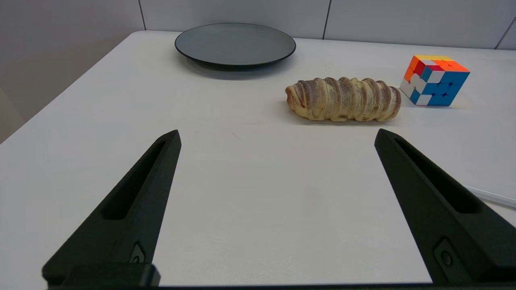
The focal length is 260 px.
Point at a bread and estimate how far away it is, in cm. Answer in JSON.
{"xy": [343, 98], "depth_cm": 32.3}
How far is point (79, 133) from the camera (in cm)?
30.2
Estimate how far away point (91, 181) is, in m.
0.25
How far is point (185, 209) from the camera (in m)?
0.23
